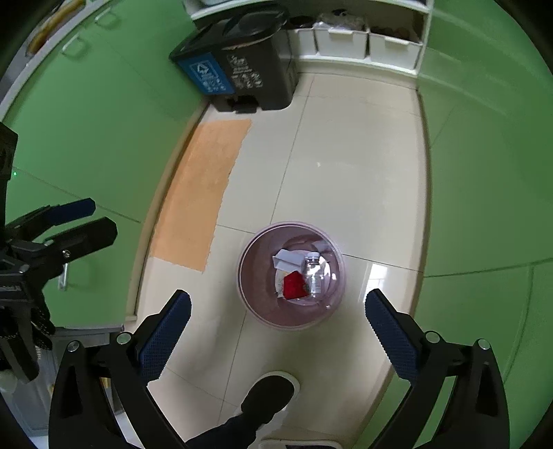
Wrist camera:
(1) Pixel column 374, row 207 — depth?
Solution: 22.6 inches
(2) Calculate the distance from pixel column 223, row 275 to pixel column 103, row 193.
Solution: 19.0 inches
(3) Between pixel column 437, row 236 and pixel column 245, row 337, what's closest to the camera?
Solution: pixel column 437, row 236
(4) what is distance of pixel column 284, row 287 to the camera
Solution: 20.8 inches
(5) What is the direct line distance between pixel column 374, row 207 and pixel column 284, row 287?
Solution: 13.6 inches
